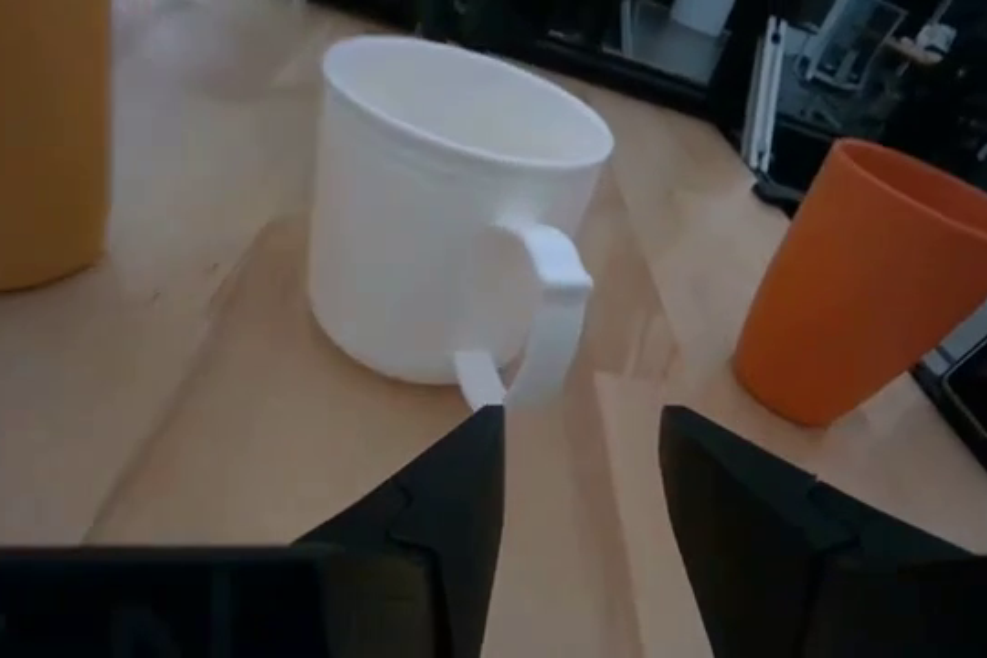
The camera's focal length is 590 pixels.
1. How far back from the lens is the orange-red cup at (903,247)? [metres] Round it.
~0.19 metres
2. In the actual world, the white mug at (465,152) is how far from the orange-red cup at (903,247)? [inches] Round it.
~6 inches
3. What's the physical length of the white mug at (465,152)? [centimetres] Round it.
~11 centimetres
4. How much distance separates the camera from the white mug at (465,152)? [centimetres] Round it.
~14 centimetres
